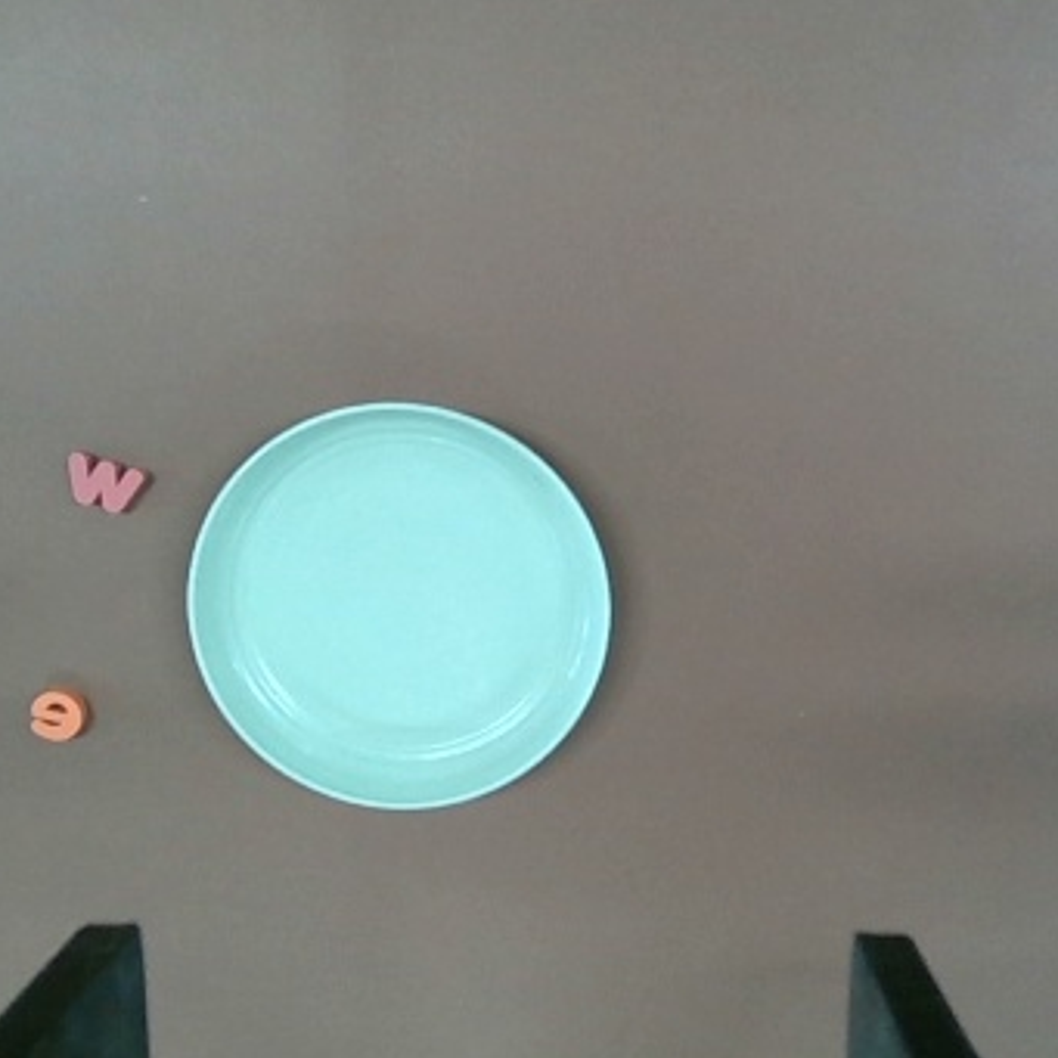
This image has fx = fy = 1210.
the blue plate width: 19.8 centimetres
